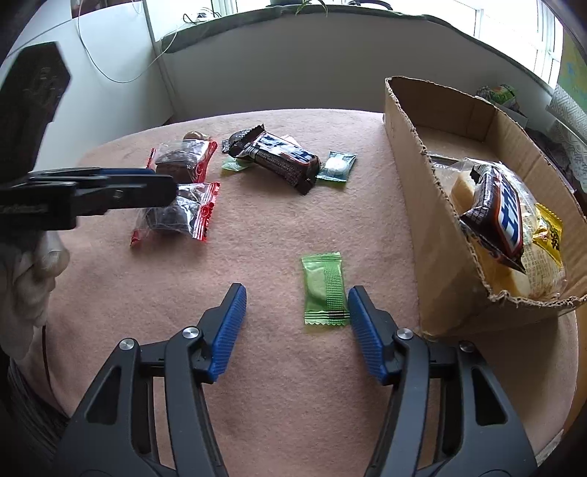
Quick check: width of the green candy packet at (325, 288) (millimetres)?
23 mm

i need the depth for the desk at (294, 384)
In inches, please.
3.8 in

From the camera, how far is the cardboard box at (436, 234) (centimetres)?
9.1 cm

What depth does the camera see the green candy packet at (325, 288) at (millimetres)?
125 mm

